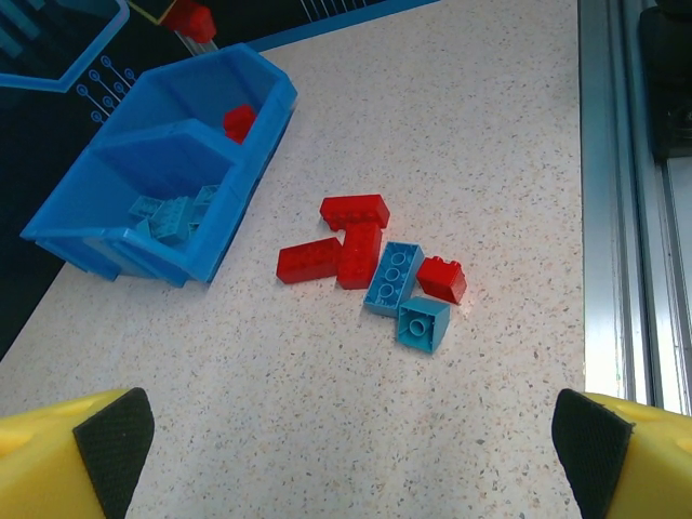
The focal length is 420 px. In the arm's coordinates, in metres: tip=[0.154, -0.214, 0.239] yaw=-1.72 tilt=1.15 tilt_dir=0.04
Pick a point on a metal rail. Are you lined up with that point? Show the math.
Metal rail: at (619, 216)
Where the gripper would land, going straight down: (495, 514)
Gap right in the image ≈ 0.137 m
Gap up in the image ≈ 0.203 m
Image right, in the arm's axes = (cos(yaw), sin(yaw)) = (cos(-1.72), sin(-1.72)) = (-0.149, -0.989)
Image up, in the arm's axes = (-sin(yaw), cos(yaw)) = (0.989, -0.149)
Move = gap right · image right + gap up · image up = 0.137 · (-0.149, -0.989) + 0.203 · (0.989, -0.149) = (0.180, -0.166) m
Goal = tip + move = (0.154, -0.214) + (0.180, -0.166) = (0.334, -0.380) m
Distance to move = √(0.180² + (-0.166)²) = 0.245 m
Lined up (within 0.02 m)? 0.245 ≥ 0.02, so no
